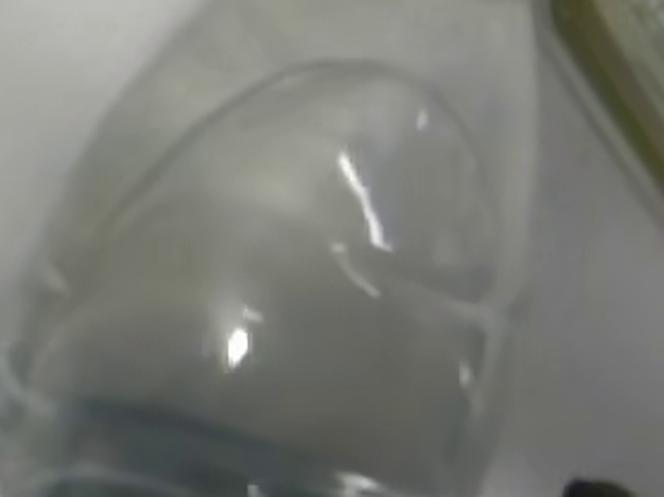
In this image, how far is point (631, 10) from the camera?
0.151 meters

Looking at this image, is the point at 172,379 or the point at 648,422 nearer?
the point at 172,379

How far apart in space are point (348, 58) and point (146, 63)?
0.028 metres

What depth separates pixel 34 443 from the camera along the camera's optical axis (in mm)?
128

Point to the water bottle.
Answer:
(258, 343)

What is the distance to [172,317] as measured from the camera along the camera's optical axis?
0.400 feet

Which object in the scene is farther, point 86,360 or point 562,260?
point 562,260

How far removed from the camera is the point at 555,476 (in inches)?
7.13

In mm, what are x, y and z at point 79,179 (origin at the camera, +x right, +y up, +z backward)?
(-36, 10, -164)

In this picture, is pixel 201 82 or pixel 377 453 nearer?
pixel 377 453

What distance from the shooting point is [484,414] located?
177 mm

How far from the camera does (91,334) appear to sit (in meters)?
0.125

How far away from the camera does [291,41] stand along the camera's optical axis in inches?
6.26

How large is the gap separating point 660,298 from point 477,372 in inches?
1.08

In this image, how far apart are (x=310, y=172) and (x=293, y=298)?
16 millimetres

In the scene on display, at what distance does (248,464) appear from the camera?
0.405ft

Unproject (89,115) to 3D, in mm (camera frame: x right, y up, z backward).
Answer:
(-34, 19, -162)

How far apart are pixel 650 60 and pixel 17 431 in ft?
0.299
